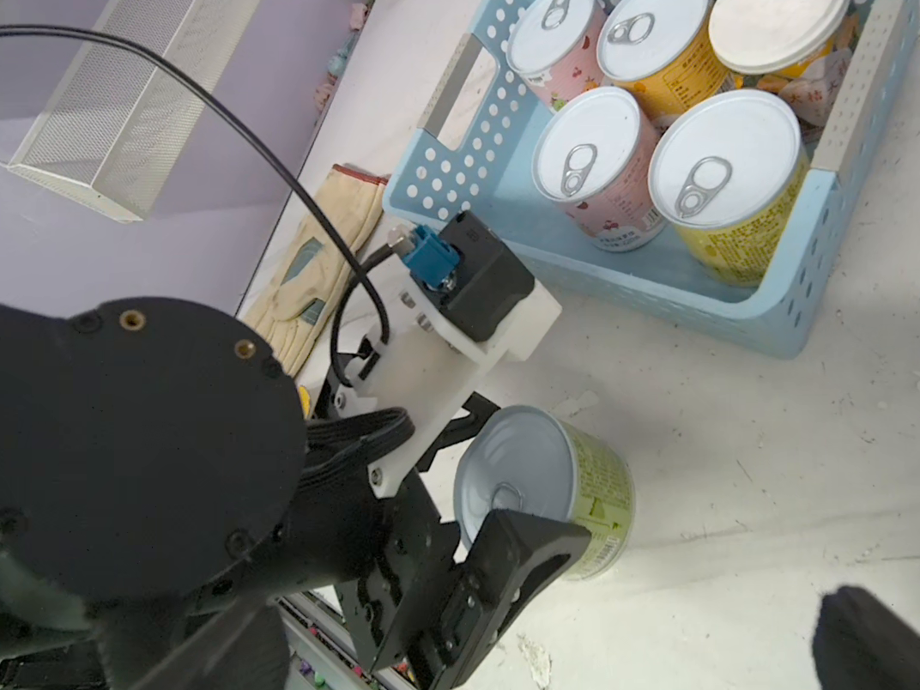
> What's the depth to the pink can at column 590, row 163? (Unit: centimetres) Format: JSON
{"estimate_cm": 33.9}
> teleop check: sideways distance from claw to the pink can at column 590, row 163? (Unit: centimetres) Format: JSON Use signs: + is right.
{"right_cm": 2.5}
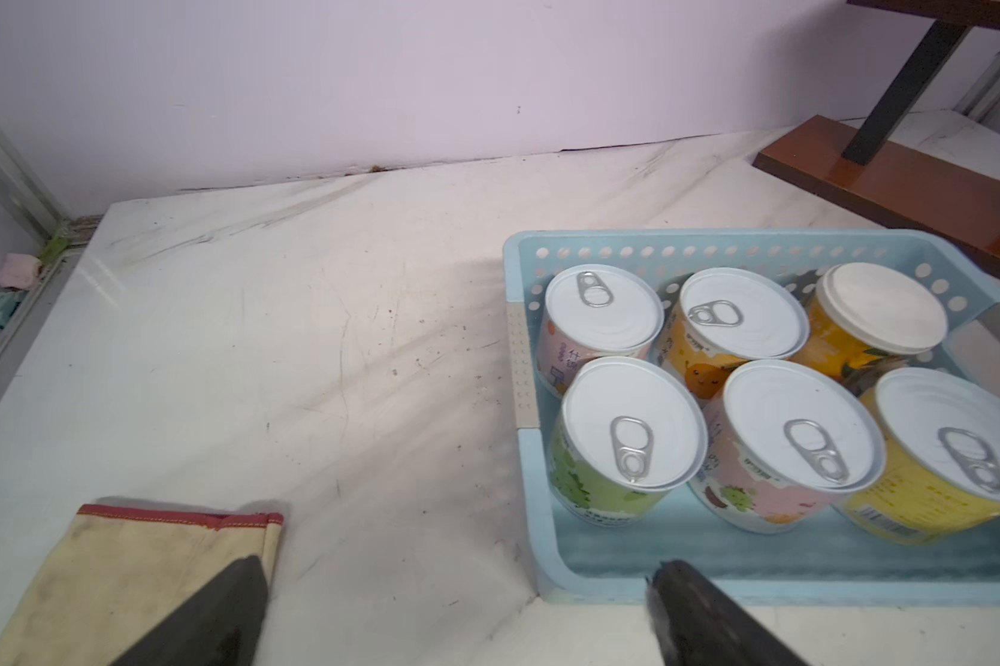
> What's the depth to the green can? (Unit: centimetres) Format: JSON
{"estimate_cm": 21.0}
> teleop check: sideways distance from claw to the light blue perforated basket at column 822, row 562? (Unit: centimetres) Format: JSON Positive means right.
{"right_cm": 20.6}
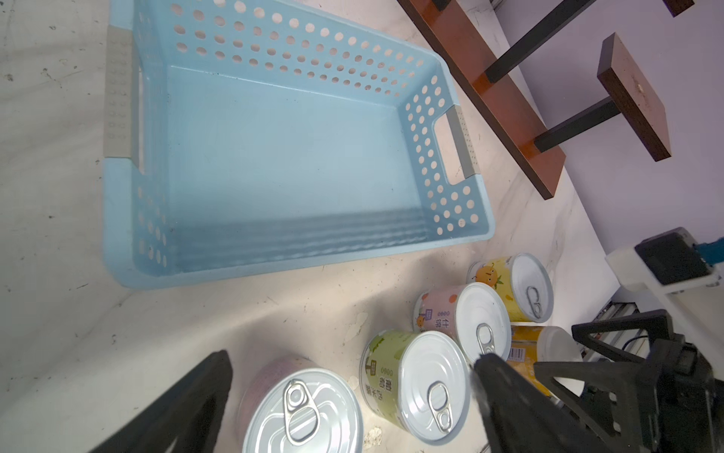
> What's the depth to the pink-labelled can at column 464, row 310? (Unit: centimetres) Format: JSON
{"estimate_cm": 23.9}
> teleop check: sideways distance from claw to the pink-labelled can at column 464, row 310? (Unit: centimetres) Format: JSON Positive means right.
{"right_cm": 10.2}
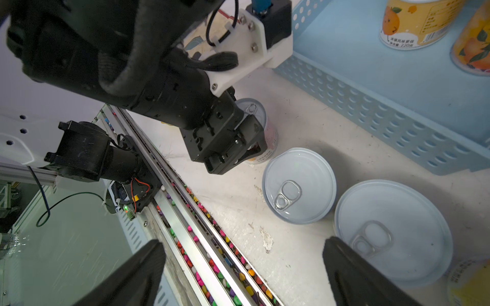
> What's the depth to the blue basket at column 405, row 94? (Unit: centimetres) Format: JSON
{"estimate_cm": 21.7}
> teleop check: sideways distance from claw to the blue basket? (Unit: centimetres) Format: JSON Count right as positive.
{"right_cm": 20.5}
